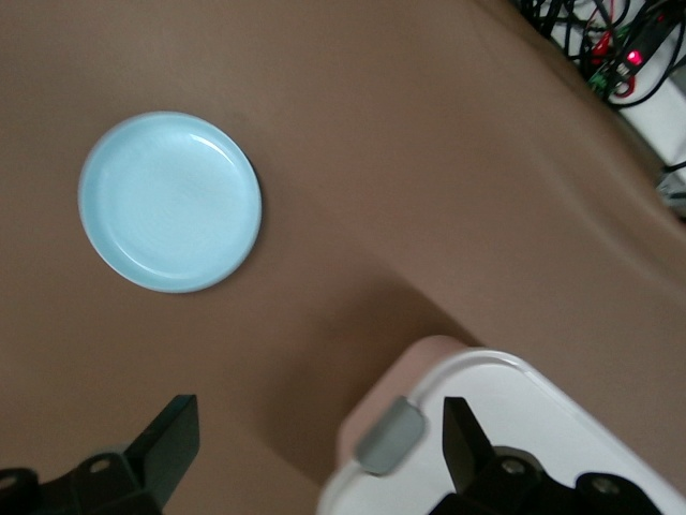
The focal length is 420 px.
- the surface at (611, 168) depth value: 19 in
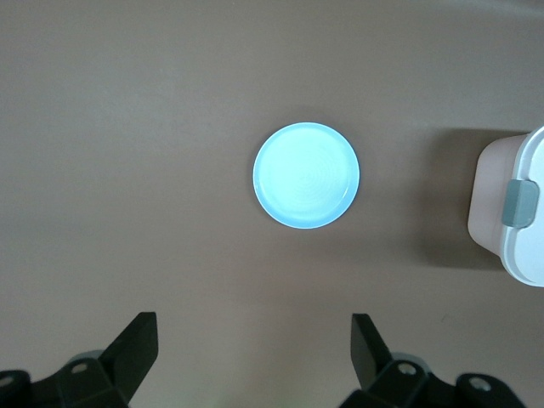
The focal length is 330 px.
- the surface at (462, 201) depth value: 24 in
